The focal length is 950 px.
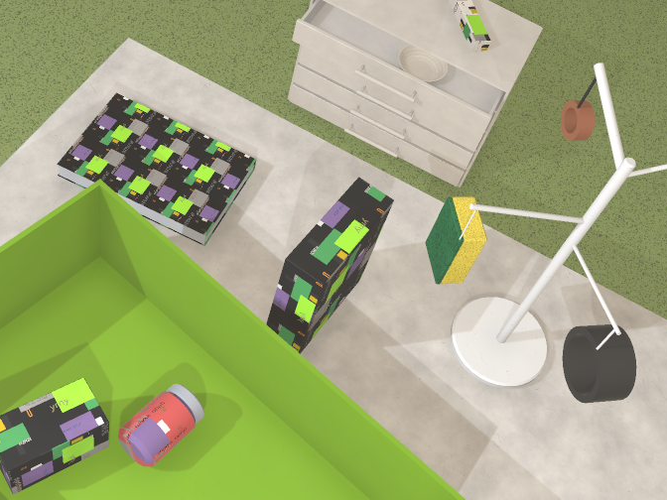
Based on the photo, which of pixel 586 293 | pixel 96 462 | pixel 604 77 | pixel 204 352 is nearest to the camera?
pixel 604 77

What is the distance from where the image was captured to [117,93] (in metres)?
1.48

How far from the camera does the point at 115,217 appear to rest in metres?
1.23

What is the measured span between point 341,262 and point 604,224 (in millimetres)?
1822

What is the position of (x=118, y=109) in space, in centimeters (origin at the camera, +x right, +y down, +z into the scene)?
(-32.7, -21.4, 145.8)

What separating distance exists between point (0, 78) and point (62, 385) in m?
1.67

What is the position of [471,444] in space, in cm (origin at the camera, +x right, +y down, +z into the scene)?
(19.0, 26.8, 129.8)

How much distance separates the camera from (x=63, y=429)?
111.3cm

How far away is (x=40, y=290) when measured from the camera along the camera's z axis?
4.158 feet

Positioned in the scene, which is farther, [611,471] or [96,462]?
[611,471]

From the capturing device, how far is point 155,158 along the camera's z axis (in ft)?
4.67

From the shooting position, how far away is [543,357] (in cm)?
138.2

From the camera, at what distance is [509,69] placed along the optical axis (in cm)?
247.9

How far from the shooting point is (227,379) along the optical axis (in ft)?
4.19

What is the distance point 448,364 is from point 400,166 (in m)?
1.47

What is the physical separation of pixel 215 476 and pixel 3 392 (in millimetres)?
287

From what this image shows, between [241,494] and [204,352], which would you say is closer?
[241,494]
